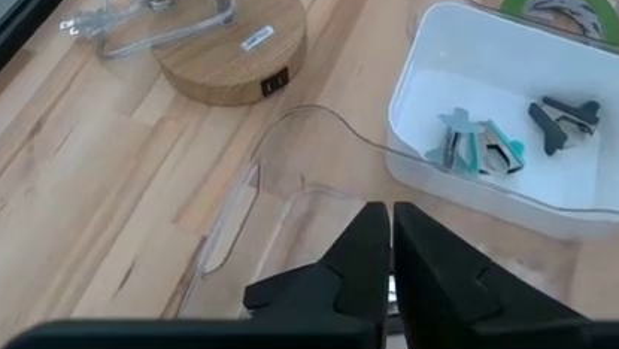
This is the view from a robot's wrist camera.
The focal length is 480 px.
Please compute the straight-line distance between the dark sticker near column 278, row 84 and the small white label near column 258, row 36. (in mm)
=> 46 millimeters.
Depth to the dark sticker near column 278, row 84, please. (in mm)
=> 443 millimeters.
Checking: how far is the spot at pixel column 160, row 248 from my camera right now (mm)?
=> 398 millimeters.
